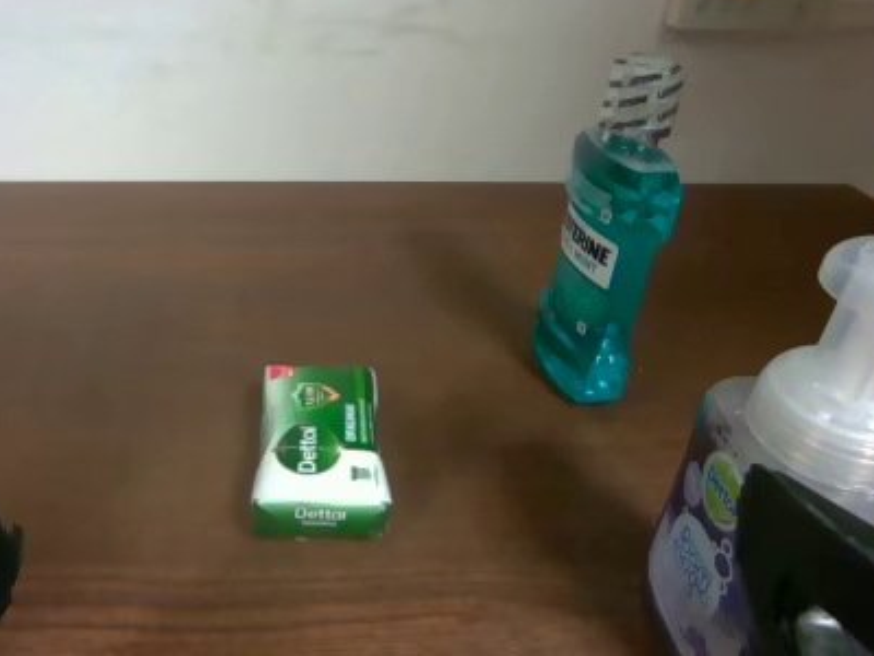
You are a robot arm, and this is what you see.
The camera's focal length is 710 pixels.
**Give the along-axis distance from the fingertip plane to the teal mouthwash bottle at pixel (621, 184). A rough figure will do.**
about 10 inches

**Which direction and how far sideways to align the fingertips with the pump bottle at pixel (831, 423)? A rough figure will do.**
right: 5 inches

**how much further forward from fingertips to the pump bottle at pixel (831, 423)
A rough figure will do.**
about 3 inches

